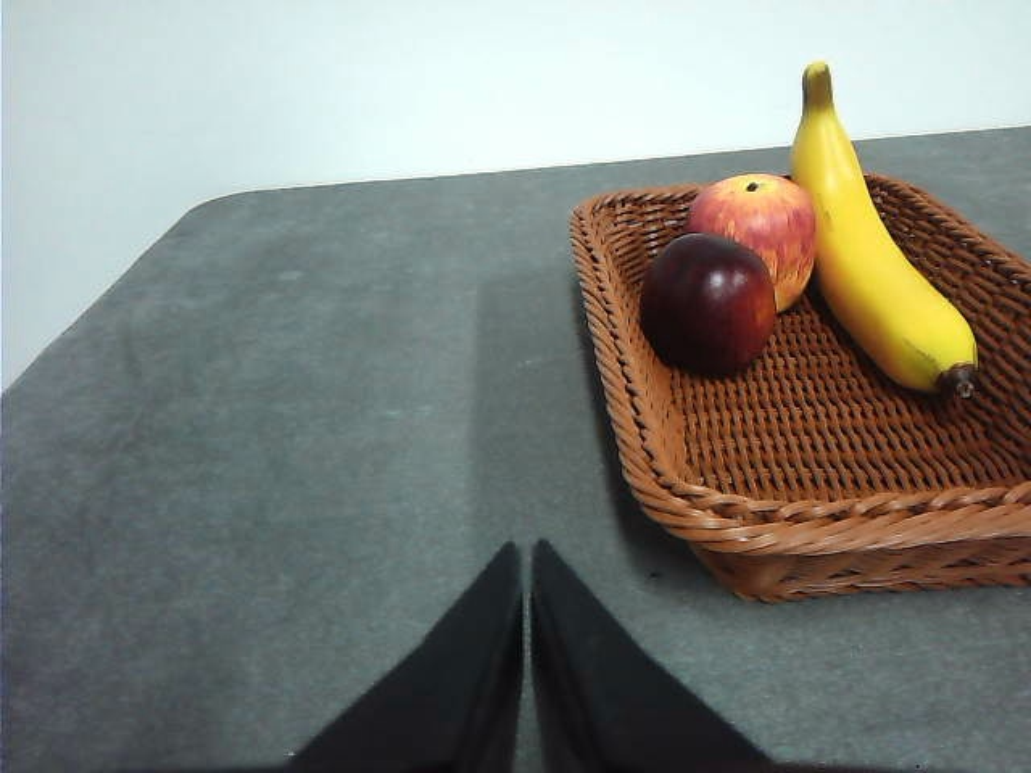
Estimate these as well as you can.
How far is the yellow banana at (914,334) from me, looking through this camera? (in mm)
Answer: 314
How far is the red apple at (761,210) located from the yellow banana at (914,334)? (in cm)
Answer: 9.7
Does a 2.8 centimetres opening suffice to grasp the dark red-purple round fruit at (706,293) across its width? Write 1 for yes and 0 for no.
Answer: 0
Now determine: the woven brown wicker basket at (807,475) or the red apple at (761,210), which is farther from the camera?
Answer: red apple
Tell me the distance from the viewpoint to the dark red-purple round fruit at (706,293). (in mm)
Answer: 328
